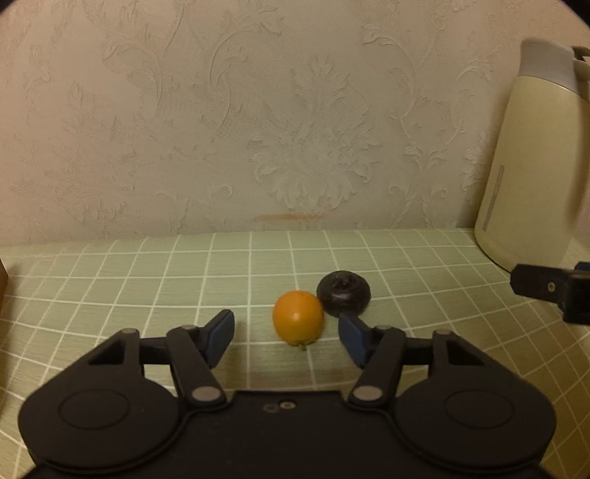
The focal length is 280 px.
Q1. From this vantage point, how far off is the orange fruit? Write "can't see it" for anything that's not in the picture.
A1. 155 mm

